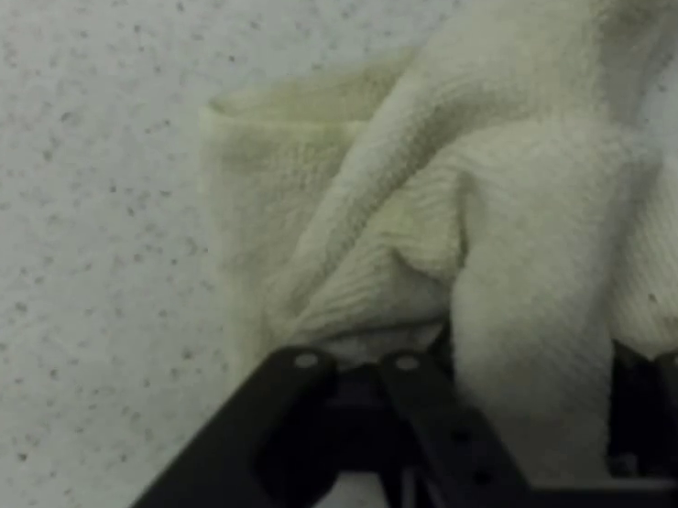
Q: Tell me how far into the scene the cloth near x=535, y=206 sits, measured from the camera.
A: Close to 5.0 in.
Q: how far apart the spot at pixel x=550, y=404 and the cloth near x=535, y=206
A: Approximately 1.5 in.
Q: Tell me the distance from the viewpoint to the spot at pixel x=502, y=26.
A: Close to 5.3 in.
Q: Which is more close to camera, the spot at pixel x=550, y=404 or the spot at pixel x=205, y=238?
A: The spot at pixel x=550, y=404 is the nearer one.
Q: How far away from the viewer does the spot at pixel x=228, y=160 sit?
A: It's 5.8 in away.
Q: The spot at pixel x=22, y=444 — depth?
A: About 6.6 in from the camera.
